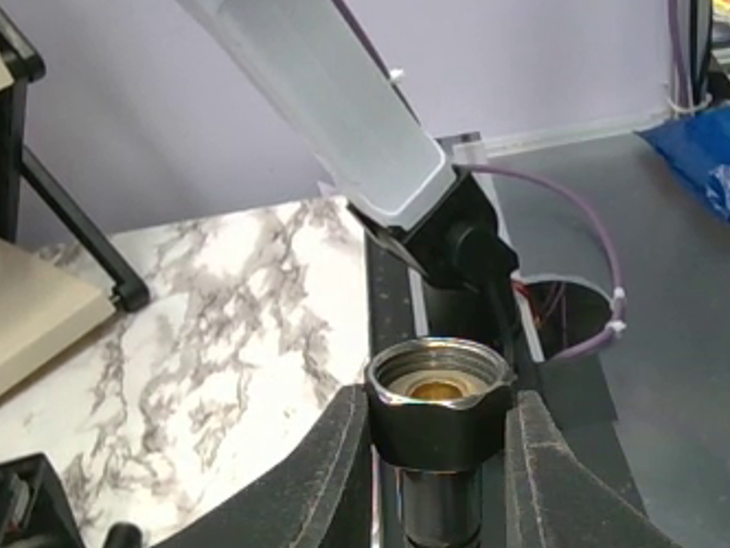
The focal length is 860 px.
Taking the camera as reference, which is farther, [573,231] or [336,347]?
[573,231]

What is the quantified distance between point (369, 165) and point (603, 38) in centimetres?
43.1

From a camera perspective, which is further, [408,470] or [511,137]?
[511,137]

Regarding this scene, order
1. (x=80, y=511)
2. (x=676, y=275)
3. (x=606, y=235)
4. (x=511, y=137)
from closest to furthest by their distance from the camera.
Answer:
(x=80, y=511) < (x=676, y=275) < (x=606, y=235) < (x=511, y=137)

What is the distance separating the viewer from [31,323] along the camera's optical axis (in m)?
0.719

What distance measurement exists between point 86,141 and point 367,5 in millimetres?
305

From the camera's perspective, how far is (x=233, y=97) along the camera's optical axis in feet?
2.790

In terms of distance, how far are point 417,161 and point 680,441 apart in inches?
9.42

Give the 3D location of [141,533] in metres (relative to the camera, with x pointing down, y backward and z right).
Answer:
(0.163, -0.554, -0.139)

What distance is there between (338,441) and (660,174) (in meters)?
0.711

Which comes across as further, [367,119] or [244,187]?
[244,187]

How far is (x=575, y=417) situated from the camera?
551 mm

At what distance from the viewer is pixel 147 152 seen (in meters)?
0.885

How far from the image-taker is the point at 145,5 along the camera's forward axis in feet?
2.638

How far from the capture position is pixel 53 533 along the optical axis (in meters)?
0.497

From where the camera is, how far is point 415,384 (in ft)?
0.472

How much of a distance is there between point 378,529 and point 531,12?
0.512 meters

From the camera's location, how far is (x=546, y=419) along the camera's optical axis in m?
0.130

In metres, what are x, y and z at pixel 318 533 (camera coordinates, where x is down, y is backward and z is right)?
(0.027, -0.089, -0.005)

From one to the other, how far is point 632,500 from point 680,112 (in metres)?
0.478

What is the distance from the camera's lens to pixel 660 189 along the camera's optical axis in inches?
29.35

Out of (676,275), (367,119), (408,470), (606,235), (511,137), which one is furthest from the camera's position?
(511,137)

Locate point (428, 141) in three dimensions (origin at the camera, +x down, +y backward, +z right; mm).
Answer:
(-77, -502, 38)
